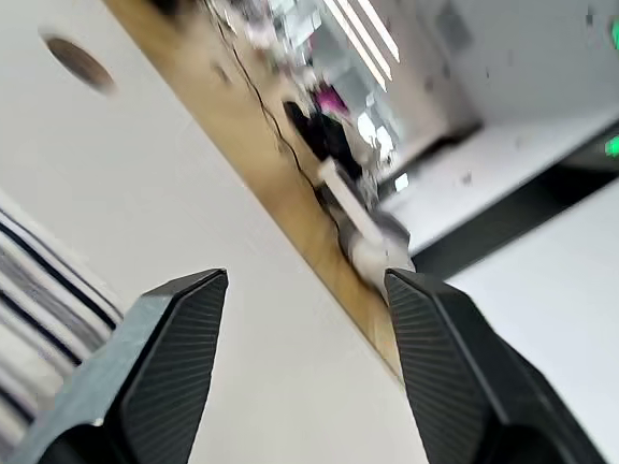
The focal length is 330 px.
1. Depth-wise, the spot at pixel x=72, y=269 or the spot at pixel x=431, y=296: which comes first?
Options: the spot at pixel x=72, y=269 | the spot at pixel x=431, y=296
the spot at pixel x=431, y=296
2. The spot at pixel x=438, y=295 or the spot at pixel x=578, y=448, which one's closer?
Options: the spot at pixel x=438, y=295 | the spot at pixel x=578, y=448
the spot at pixel x=578, y=448
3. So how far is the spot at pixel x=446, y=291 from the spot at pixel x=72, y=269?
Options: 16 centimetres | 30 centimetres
16 centimetres
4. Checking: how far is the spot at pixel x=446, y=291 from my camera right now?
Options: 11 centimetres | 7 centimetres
7 centimetres
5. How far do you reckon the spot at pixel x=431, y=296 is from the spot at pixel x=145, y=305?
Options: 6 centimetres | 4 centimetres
6 centimetres
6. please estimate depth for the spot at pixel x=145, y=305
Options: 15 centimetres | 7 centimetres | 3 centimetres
7 centimetres
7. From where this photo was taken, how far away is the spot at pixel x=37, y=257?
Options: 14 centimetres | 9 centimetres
14 centimetres
